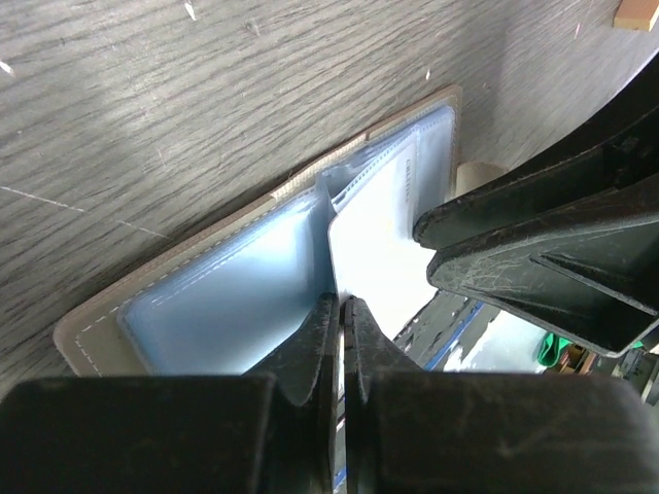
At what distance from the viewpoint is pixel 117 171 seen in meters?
0.091

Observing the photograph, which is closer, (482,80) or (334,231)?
(334,231)

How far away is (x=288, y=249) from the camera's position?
0.132 meters

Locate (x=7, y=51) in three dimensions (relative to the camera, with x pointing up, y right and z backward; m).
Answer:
(0.030, -0.050, -0.071)

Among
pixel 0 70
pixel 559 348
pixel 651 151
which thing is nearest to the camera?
pixel 0 70

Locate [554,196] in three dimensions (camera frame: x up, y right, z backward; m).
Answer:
(0.019, 0.086, -0.166)

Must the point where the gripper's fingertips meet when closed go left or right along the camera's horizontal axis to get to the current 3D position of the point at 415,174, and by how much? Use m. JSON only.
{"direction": "right", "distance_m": 0.030}

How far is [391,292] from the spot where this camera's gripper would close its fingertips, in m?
0.045

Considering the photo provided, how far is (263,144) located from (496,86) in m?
0.138

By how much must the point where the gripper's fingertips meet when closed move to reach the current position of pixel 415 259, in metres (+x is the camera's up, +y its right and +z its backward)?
(0.013, 0.034, -0.042)

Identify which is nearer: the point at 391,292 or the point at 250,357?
the point at 250,357

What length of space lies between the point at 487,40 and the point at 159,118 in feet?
0.477

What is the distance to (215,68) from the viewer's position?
0.098m

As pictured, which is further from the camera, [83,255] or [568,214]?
[568,214]

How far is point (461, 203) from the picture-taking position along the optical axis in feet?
0.550

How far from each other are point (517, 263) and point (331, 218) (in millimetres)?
66

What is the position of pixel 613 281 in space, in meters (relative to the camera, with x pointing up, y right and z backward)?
(-0.012, 0.100, -0.152)

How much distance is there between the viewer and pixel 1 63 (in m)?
0.071

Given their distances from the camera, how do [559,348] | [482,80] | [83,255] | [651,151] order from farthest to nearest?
[559,348] → [482,80] → [651,151] → [83,255]

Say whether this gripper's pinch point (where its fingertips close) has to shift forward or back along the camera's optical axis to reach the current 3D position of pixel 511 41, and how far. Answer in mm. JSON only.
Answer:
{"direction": "forward", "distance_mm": 47}

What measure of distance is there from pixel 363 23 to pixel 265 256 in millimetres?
71

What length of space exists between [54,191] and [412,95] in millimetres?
117

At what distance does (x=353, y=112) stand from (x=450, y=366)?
9.13 inches

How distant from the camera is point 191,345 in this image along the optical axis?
0.118 metres

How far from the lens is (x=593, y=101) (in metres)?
0.341

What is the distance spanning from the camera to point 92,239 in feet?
0.302

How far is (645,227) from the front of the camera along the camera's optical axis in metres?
0.141
